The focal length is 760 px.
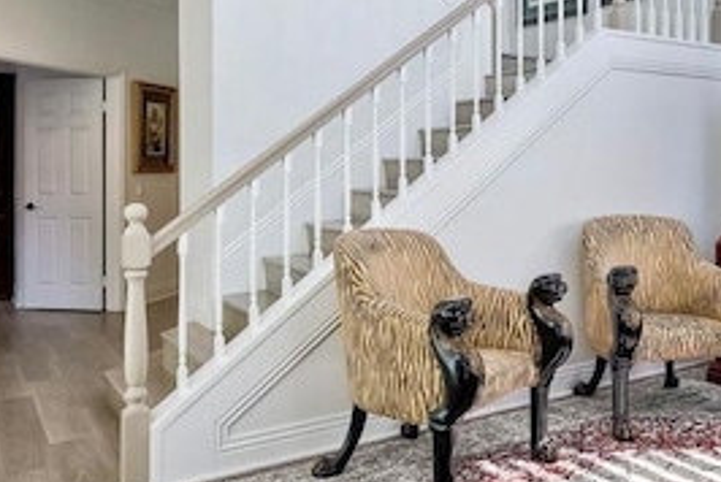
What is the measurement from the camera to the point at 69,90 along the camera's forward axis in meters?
7.13

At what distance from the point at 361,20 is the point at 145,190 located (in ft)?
11.6

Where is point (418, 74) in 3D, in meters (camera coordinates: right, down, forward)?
(0.38, -1.03, 4.62)

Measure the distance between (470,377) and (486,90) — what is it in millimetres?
2748

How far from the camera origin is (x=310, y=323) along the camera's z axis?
3.27 m

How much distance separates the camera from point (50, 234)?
24.2ft

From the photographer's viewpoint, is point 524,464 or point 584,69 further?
point 584,69

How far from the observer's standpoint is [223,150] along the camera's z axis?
420cm

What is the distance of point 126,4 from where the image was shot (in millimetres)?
6861

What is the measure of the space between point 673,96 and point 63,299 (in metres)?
5.53

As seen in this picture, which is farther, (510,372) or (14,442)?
(14,442)

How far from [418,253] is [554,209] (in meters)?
0.99

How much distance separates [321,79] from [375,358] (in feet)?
6.94

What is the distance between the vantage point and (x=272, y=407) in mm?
3252

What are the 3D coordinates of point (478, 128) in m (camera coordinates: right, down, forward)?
(0.58, -0.55, 3.60)

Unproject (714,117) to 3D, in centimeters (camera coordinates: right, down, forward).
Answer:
(213, -74, 422)

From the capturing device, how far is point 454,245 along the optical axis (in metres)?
3.56

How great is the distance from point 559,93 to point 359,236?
1445 millimetres

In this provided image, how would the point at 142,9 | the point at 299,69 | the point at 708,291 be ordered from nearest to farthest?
the point at 708,291
the point at 299,69
the point at 142,9

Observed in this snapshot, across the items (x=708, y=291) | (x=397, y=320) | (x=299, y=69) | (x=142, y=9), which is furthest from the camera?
(x=142, y=9)

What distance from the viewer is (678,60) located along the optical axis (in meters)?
4.05

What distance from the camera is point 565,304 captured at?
3923mm
